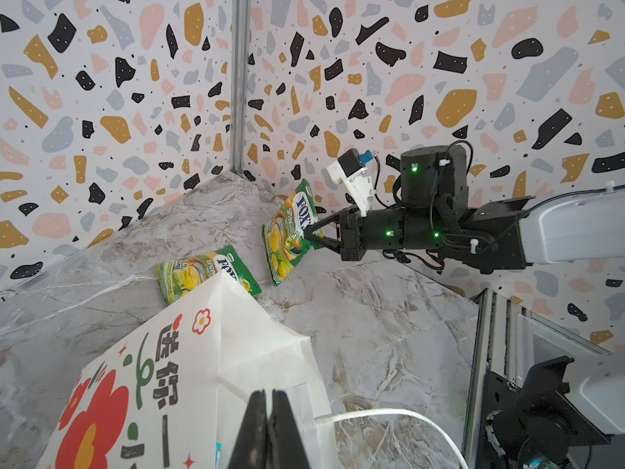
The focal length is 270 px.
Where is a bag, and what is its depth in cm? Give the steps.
Position in the image: (287, 245)
Endpoints: (272, 217), (309, 250)
Apparent size = √((309 - 272)² + (250 - 217)²) = 50 px
True size ≈ 9.8 cm
Depth = focal length × true size / apparent size = 270 × 9.8 / 50 = 52.9 cm
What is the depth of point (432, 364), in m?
0.488
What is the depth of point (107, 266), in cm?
52.9
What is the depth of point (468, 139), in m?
0.524
